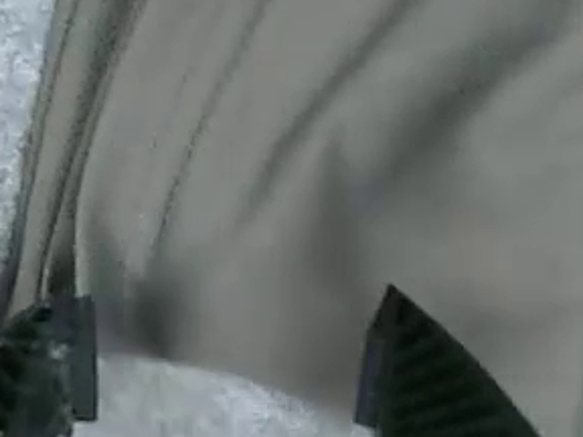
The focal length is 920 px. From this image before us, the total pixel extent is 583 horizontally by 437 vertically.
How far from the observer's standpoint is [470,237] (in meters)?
0.175

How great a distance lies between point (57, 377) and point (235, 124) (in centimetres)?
5.9

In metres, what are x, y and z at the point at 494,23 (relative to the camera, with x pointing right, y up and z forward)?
(0.033, 0.033, 0.161)

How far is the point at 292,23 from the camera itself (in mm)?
155

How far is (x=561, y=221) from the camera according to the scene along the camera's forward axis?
0.176 meters

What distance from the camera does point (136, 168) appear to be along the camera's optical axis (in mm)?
160

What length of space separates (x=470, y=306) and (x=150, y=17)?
0.081 metres

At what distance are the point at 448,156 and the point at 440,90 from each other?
12 millimetres

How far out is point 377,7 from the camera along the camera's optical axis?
0.156 meters

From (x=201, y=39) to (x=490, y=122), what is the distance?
0.053m

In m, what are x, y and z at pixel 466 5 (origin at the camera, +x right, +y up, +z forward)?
(0.029, 0.036, 0.159)

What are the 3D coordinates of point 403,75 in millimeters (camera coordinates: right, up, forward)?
(19, 24, 161)

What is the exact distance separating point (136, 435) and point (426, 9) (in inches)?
4.00

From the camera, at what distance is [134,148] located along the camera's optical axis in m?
0.158

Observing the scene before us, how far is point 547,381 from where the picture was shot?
186 mm

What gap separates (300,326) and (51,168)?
0.057 m

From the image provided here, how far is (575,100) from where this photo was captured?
6.57 inches

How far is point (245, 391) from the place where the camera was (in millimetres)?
187
